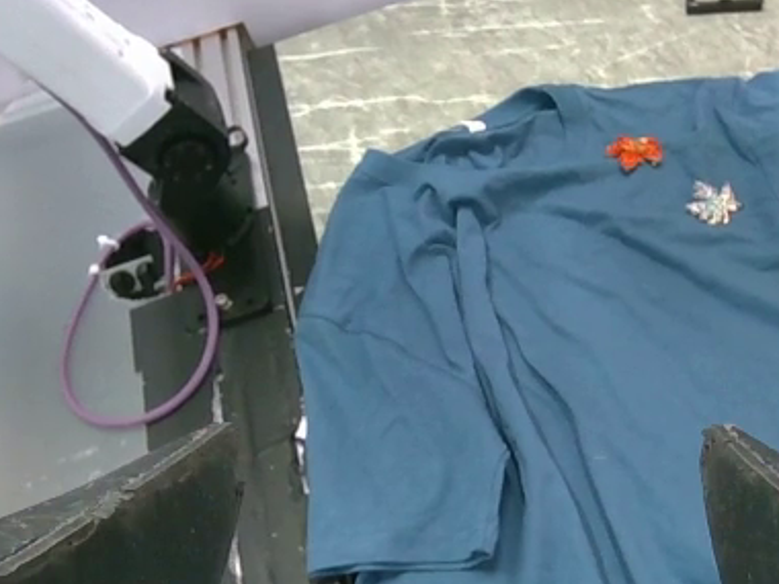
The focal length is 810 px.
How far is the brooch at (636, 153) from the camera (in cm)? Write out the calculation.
Real size ≈ 4.3 cm
Opposite edges: (607, 153), (661, 153)
Apparent size = 661 - 607 = 54 px
Depth = focal length · real size / apparent size = 810 · 4.3 / 54 = 64.5 cm
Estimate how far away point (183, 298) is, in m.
0.65
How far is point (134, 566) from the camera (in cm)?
10.7
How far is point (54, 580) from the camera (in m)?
0.09
